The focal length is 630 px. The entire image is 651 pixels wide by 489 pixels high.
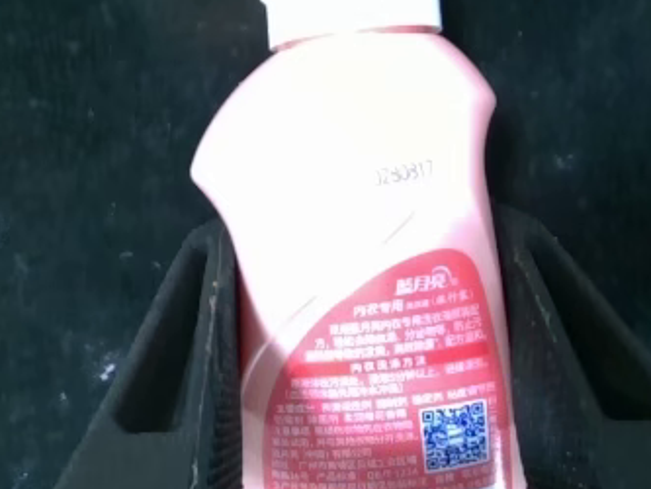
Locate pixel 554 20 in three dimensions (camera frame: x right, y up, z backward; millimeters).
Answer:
(44, 43, -123)

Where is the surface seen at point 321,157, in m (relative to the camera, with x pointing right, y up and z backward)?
(-0.001, 0.013, -0.094)

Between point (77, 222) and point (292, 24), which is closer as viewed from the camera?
point (292, 24)

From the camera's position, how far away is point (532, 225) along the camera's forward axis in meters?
0.111

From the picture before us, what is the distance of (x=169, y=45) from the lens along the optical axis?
11.8 centimetres

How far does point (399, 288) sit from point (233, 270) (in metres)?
0.028

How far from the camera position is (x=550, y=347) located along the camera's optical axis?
88 millimetres

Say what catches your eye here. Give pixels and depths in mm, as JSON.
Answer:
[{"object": "pink bottle", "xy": [370, 296], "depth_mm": 95}]

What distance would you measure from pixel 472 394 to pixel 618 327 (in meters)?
0.023

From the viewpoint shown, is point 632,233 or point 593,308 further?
point 632,233

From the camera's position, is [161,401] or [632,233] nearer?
[161,401]

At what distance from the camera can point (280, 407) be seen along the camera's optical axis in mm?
98

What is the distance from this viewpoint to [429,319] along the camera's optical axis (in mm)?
96

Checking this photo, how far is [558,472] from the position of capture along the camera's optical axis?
0.275 feet

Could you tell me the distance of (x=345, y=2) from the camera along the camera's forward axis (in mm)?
97

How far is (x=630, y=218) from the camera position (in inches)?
5.05
